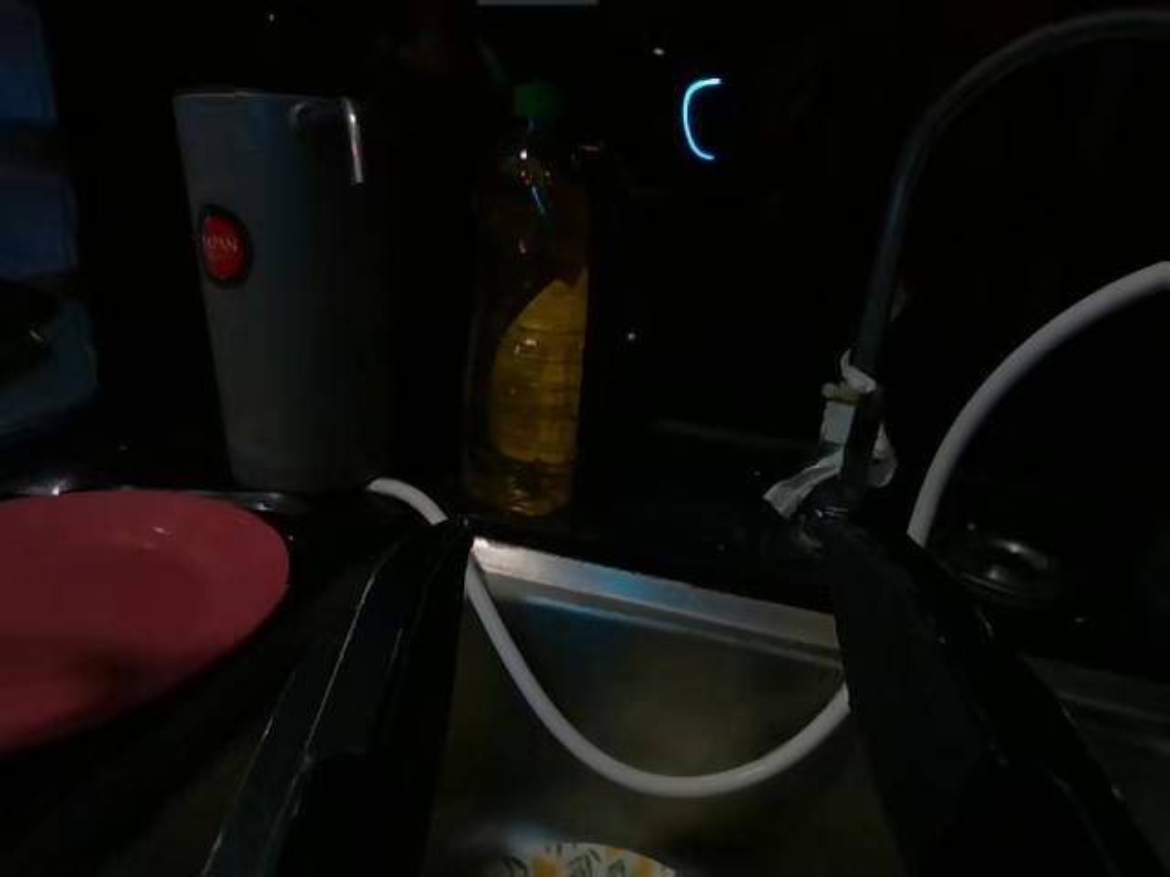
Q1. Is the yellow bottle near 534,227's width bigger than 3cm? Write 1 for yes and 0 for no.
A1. 1

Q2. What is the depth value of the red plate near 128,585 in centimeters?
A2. 36.9cm

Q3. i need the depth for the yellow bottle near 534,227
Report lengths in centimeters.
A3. 43.1cm

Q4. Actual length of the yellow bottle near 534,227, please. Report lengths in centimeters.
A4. 25.9cm

